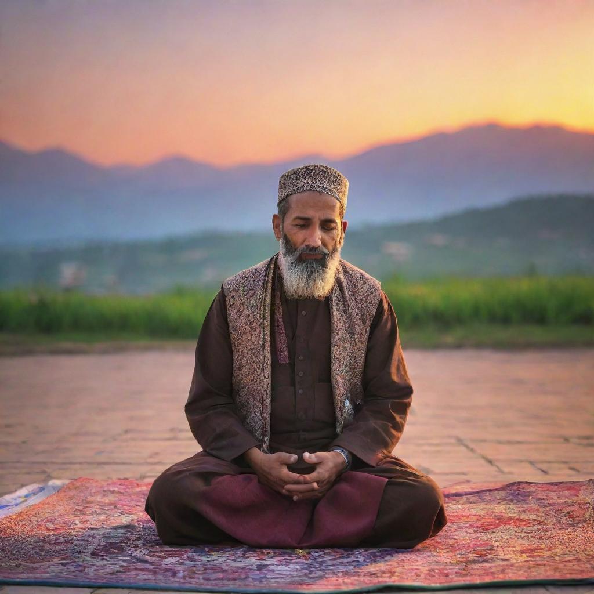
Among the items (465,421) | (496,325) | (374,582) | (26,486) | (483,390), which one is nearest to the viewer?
(374,582)

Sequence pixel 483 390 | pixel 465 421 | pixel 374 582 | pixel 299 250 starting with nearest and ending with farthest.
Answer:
pixel 374 582 < pixel 299 250 < pixel 465 421 < pixel 483 390

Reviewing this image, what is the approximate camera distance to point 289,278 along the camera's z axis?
10.2 ft

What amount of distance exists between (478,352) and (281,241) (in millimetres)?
7425

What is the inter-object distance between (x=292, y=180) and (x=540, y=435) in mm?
2878

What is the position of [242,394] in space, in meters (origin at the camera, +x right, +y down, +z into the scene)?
(-0.22, 0.40, 3.16)

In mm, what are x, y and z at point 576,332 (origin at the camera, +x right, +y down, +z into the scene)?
(4170, 532, 11562)

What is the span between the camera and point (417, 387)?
23.9 feet

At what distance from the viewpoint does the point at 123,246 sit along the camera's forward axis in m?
19.4

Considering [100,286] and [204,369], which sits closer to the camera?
[204,369]

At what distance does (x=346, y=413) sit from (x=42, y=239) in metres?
16.8

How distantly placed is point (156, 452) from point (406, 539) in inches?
85.7

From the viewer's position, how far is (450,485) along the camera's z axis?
376 cm

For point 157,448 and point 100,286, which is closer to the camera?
point 157,448

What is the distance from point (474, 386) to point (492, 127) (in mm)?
11195

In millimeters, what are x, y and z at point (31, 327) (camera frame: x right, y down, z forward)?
(-4203, 482, 12289)

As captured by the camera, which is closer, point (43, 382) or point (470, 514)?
point (470, 514)

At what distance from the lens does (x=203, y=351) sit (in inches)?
125

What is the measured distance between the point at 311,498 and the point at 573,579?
94 cm

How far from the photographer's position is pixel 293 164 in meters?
17.9

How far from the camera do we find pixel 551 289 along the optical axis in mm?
12953

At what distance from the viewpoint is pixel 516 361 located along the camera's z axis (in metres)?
9.17

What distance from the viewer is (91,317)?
1258 centimetres
